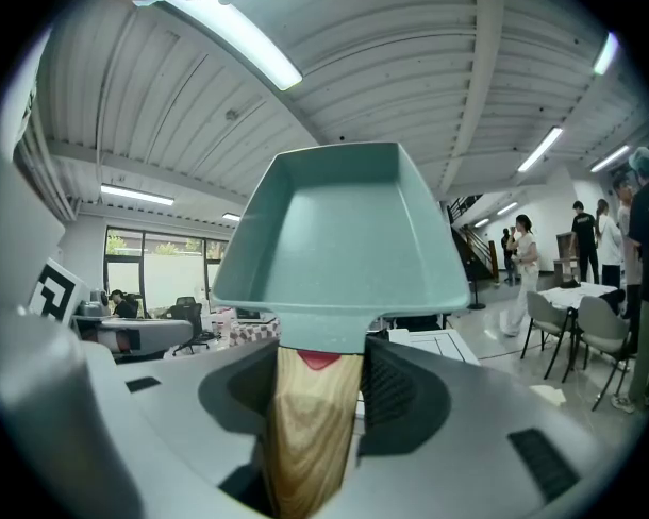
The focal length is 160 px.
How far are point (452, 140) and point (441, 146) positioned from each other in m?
0.205

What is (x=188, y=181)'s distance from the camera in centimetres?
197.3

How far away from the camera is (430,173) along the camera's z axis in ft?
8.818

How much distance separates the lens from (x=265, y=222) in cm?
14.3

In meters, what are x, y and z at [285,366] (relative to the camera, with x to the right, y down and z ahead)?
(-0.020, 0.056, 0.074)

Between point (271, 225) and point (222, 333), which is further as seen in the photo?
point (222, 333)

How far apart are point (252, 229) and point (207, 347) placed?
355.7 centimetres

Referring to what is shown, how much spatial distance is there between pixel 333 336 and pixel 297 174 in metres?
0.164

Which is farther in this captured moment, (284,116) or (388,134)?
(388,134)

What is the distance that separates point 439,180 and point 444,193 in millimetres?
447

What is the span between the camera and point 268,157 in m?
2.019

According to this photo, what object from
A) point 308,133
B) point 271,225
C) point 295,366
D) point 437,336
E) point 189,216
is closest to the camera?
point 295,366

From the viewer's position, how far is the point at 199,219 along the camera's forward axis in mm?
3418

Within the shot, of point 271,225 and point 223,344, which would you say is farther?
point 223,344

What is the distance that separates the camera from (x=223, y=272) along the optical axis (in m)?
0.112

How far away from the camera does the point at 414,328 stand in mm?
1605

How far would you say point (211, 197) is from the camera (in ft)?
8.047

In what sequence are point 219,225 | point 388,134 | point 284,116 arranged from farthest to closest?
point 219,225 > point 388,134 > point 284,116

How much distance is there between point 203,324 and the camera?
3.167 meters

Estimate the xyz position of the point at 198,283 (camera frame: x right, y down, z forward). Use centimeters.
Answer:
(-312.8, 59.4, 339.5)

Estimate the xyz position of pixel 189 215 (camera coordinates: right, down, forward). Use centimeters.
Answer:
(-317.4, -103.7, 309.3)

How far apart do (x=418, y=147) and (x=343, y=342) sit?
9.749 ft

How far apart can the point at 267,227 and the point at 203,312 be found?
4542 millimetres
